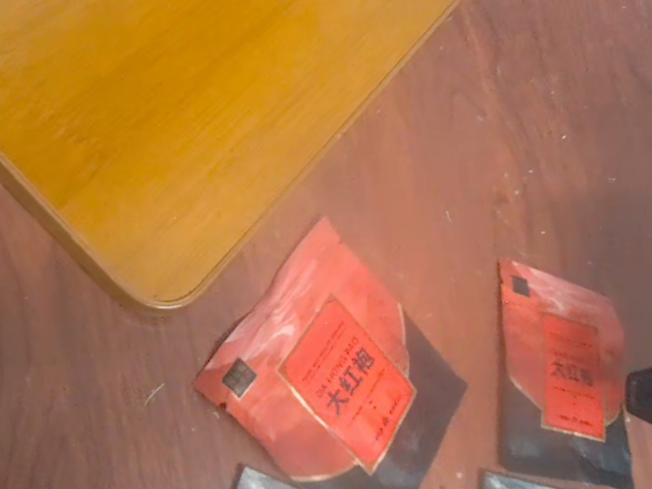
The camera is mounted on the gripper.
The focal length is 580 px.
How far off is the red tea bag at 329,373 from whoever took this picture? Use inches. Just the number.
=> 8.2
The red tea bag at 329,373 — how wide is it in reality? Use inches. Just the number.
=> 3.5
